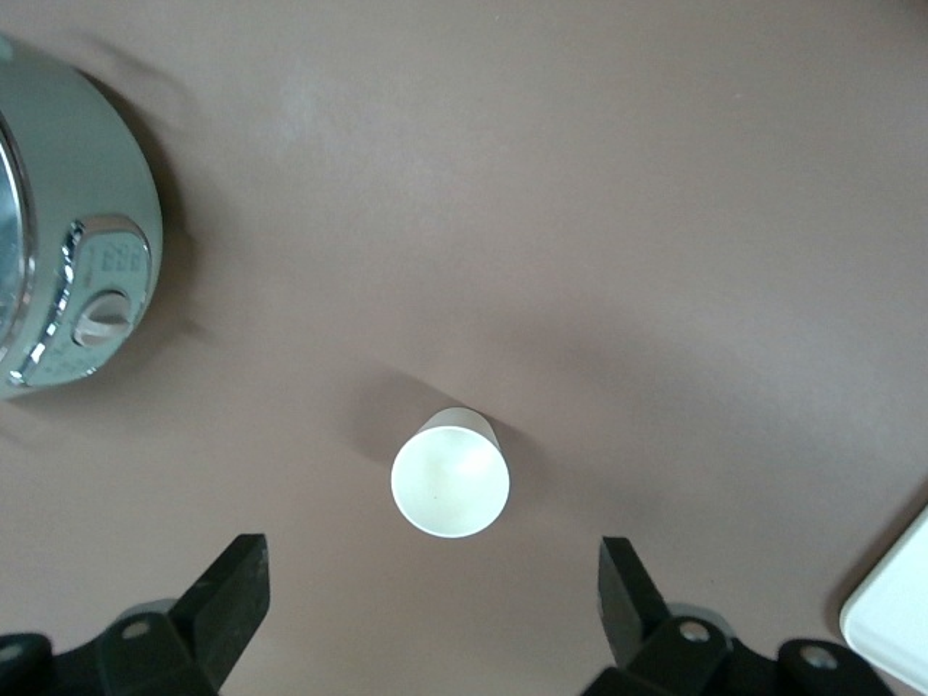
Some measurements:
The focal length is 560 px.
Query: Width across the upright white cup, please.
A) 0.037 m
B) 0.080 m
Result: B
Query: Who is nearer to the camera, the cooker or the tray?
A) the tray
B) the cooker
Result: B
